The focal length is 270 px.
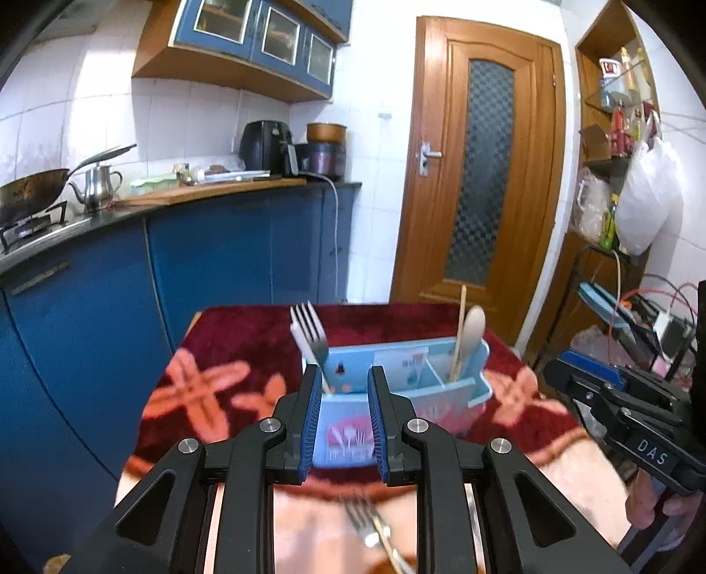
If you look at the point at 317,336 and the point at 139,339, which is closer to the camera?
the point at 317,336

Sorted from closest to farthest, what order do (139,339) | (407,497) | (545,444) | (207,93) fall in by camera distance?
(407,497)
(545,444)
(139,339)
(207,93)

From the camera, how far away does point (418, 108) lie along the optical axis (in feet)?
3.639

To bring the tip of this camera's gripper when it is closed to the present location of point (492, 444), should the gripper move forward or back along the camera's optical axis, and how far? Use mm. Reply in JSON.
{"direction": "back", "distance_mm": 65}

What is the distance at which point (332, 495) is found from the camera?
20.7 centimetres

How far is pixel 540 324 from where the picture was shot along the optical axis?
120.3cm

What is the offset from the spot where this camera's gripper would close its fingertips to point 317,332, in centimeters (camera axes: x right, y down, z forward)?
(-2.6, -0.8, 10.8)

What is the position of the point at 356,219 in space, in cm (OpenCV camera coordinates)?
(5.4, -49.8, 158.7)

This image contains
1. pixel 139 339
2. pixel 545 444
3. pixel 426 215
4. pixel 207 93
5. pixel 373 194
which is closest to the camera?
pixel 545 444

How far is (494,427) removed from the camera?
28.0 cm

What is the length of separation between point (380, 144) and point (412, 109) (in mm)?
282

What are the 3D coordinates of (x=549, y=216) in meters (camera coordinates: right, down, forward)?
(1.082, -0.459, 1.112)

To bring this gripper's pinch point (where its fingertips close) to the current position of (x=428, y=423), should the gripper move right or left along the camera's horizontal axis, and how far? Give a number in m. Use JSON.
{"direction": "right", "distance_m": 0.026}

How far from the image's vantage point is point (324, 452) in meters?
0.226

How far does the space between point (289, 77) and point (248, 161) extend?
1.533 feet

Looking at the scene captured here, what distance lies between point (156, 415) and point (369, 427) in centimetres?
24.8

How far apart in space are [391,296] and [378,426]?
1588mm

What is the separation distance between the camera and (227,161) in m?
1.151

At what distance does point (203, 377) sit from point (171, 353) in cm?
42.6

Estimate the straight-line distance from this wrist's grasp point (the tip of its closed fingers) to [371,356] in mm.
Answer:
128

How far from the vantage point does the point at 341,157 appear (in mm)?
1319

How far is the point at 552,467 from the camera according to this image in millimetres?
213

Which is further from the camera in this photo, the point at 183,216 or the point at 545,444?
the point at 183,216

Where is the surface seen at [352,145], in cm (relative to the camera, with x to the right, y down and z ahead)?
(3.2, -91.2, 139.8)

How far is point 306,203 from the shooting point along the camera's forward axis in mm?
1081

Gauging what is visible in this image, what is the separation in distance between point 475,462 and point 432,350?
0.694 ft
